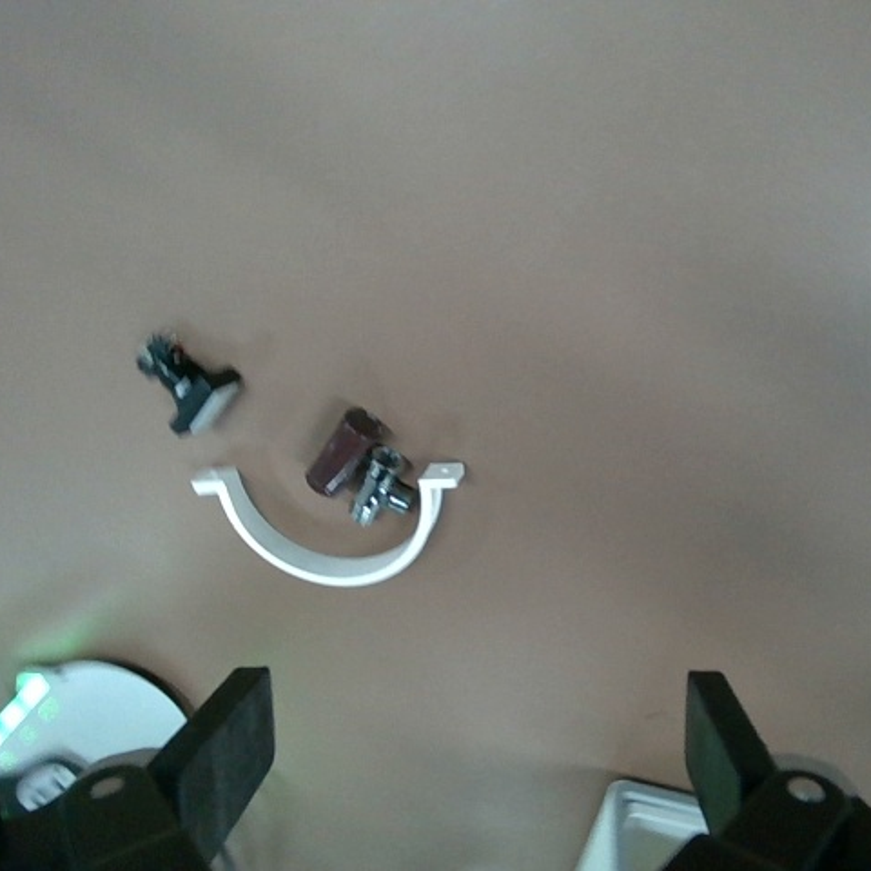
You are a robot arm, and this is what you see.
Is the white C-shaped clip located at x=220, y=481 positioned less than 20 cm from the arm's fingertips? no
